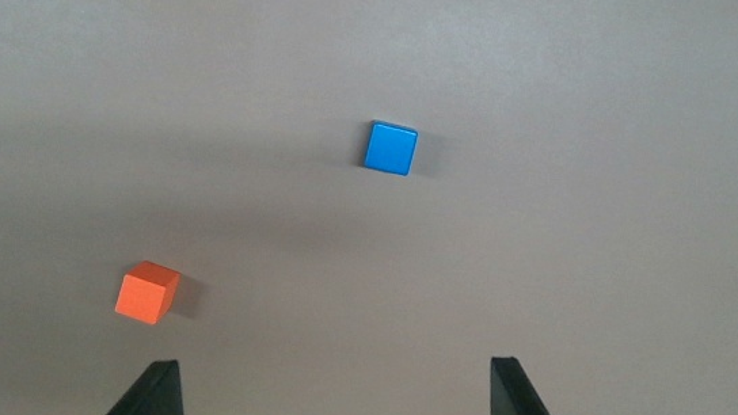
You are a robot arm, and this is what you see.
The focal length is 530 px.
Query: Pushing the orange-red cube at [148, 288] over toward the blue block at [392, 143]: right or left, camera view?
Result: right
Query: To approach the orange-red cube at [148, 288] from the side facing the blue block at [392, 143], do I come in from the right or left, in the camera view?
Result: right
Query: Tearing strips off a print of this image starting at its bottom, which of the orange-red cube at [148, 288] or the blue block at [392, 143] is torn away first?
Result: the orange-red cube
